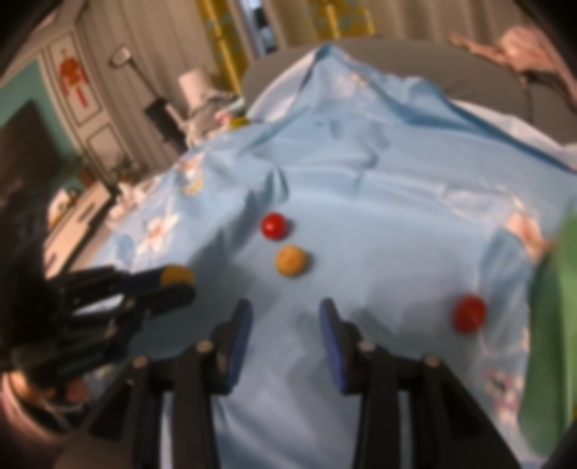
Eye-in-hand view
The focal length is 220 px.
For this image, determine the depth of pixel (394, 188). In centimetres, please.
20.0 cm.
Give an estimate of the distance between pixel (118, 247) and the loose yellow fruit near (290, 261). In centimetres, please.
32.1 cm.
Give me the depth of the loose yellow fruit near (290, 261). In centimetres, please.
18.1 cm.
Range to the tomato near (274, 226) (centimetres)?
21.7 cm.
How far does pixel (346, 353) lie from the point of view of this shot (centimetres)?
7.3 cm.
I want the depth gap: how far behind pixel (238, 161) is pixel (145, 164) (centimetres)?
149.3 cm.
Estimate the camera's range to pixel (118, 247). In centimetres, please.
30.4 cm.
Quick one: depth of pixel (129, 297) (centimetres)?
11.4 cm.
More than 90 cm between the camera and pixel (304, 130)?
No.
